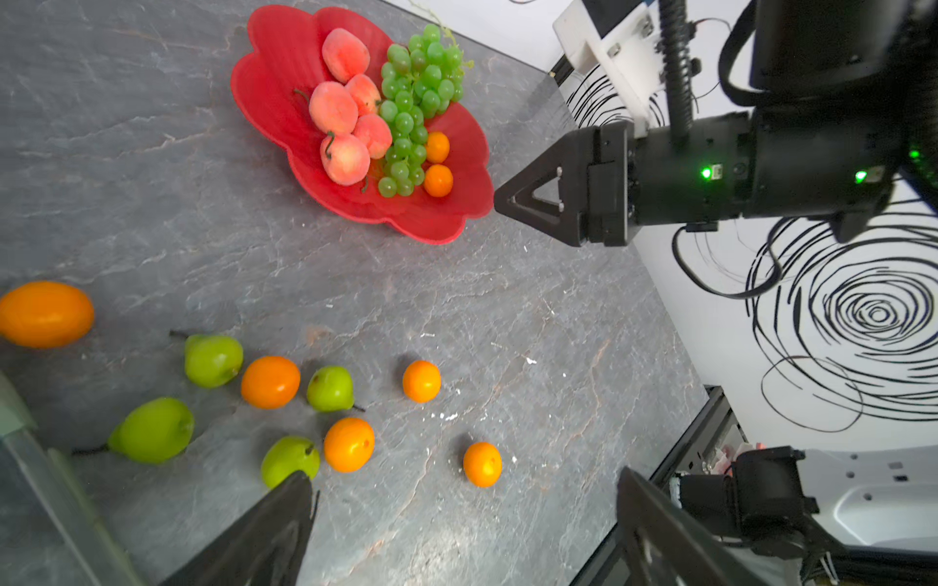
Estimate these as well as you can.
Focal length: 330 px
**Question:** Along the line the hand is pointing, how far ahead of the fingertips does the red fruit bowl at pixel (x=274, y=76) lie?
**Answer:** Approximately 27.3 centimetres.

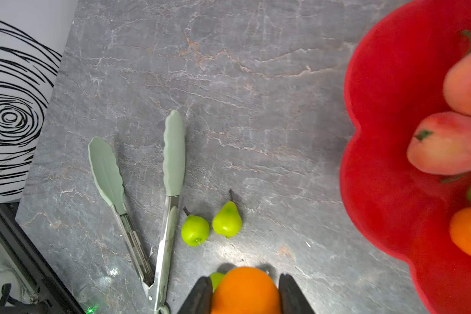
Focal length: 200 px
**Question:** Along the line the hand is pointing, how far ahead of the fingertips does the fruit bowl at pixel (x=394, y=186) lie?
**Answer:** Approximately 7.6 centimetres.

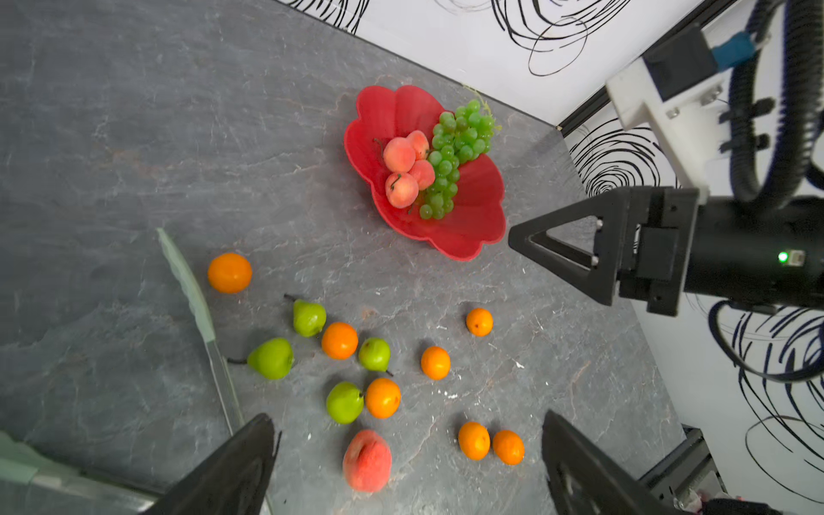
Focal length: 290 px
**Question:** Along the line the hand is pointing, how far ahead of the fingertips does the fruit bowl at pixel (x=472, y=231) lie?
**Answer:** Approximately 32.3 centimetres.

